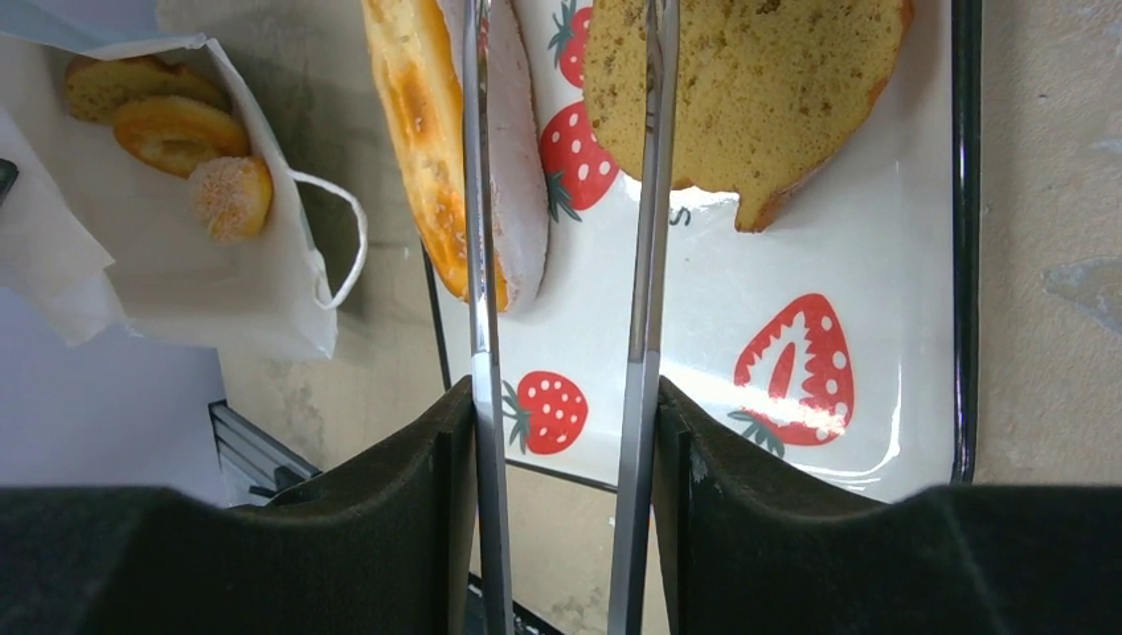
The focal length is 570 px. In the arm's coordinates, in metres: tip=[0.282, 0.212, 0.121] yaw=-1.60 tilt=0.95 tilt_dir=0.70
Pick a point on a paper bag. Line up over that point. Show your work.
Paper bag: at (110, 258)
Going straight down, the gripper lands at: (749, 317)
Error right in the image ≈ -0.348 m
Error up in the image ≈ 0.008 m
Image right, in the arm's axes = (cos(yaw), sin(yaw)) = (cos(-1.60), sin(-1.60)) = (-0.029, -1.000)
Image up, in the arm's axes = (-sin(yaw), cos(yaw)) = (1.000, -0.029)
Move = error right × image right + error up × image up = -0.348 × (-0.029, -1.000) + 0.008 × (1.000, -0.029) = (0.018, 0.348) m
Target = tip + move = (0.282, 0.212) + (0.018, 0.348) = (0.300, 0.560) m
Distance to move = √(0.018² + 0.348²) = 0.348 m
Lined up already (within 0.02 m)? 0.348 ≥ 0.02, so no
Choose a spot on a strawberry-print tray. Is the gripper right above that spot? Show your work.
Strawberry-print tray: at (819, 323)
Going straight down, the gripper lands at: (749, 317)
Error right in the image ≈ 0.027 m
Error up in the image ≈ 0.002 m
Image right, in the arm's axes = (cos(yaw), sin(yaw)) = (cos(-1.60), sin(-1.60)) = (-0.029, -1.000)
Image up, in the arm's axes = (-sin(yaw), cos(yaw)) = (1.000, -0.029)
Move = error right × image right + error up × image up = 0.027 × (-0.029, -1.000) + 0.002 × (1.000, -0.029) = (0.001, -0.027) m
Target = tip + move = (0.282, 0.212) + (0.001, -0.027) = (0.283, 0.185) m
Distance to move = √(0.001² + (-0.027)²) = 0.027 m
Lined up (within 0.02 m)? 0.027 ≥ 0.02, so no
